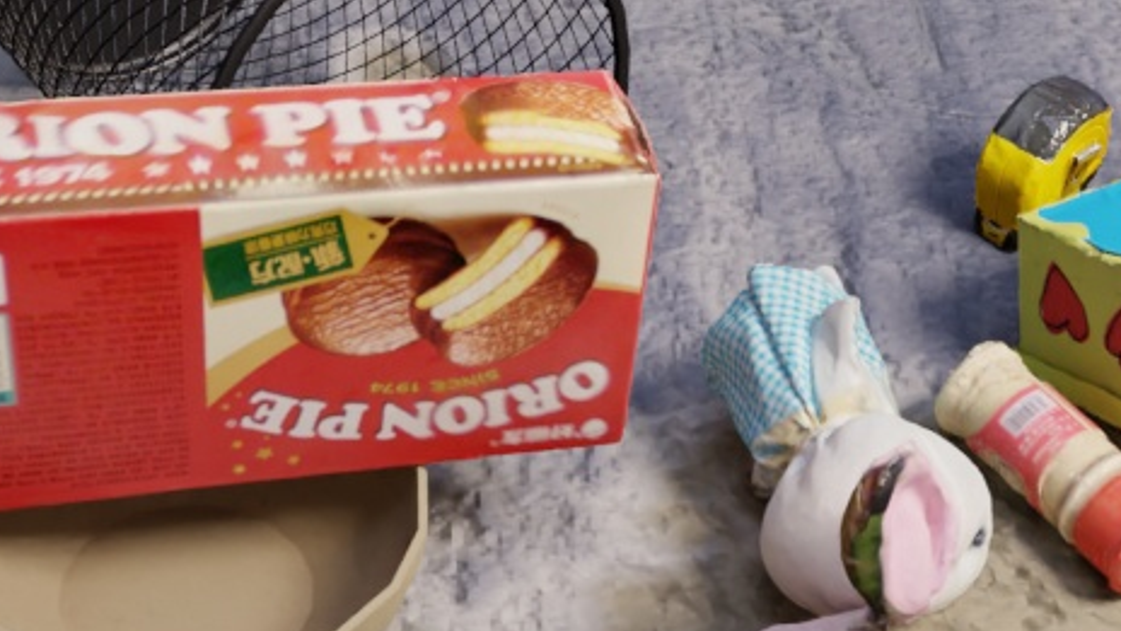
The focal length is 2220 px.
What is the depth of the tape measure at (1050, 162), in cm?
94.2
